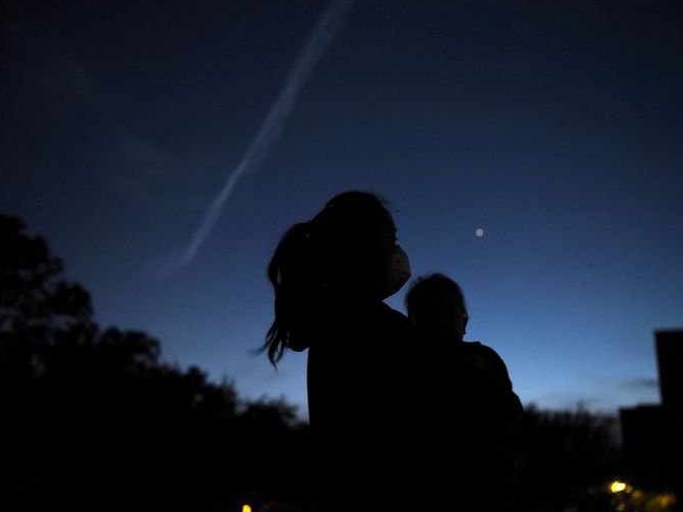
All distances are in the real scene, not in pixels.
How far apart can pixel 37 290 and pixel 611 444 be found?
4317 cm

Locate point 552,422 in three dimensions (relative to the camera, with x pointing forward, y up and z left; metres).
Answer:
(42.38, -12.49, -15.84)

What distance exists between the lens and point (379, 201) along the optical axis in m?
1.47

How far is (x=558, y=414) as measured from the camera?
45907 mm

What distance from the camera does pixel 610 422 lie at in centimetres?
4661

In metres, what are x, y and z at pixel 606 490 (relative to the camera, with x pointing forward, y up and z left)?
(26.77, -11.12, -12.57)

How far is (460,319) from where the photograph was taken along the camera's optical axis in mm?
1963

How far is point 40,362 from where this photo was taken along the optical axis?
19.3m

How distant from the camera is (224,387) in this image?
32.6 metres

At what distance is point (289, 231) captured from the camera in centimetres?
148

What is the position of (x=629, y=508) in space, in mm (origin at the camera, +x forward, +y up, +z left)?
(18332, -8212, -9369)

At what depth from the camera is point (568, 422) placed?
43470mm

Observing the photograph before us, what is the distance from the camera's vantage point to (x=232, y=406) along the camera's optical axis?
1277 inches
